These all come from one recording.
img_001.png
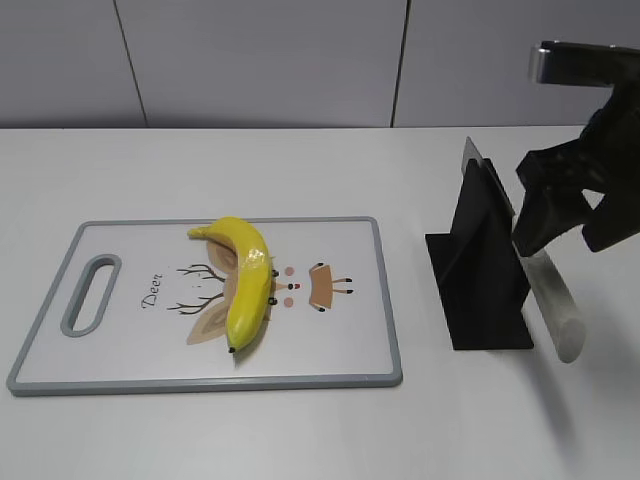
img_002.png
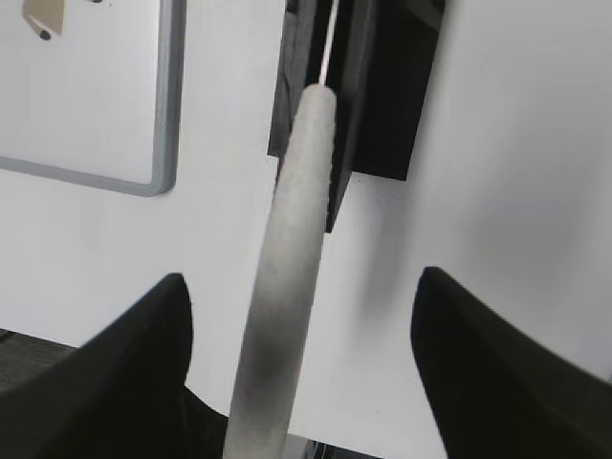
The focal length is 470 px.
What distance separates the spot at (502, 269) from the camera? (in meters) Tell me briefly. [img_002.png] The depth is 0.267 m.
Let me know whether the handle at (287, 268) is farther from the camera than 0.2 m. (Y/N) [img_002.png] N
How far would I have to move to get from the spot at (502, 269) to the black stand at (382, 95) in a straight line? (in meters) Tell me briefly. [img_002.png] They're about 0.119 m apart.
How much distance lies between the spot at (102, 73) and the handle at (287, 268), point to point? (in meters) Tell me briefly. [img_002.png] Somewhere around 0.197 m.
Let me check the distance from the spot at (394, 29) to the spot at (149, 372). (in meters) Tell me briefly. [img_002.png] They're about 0.200 m apart.
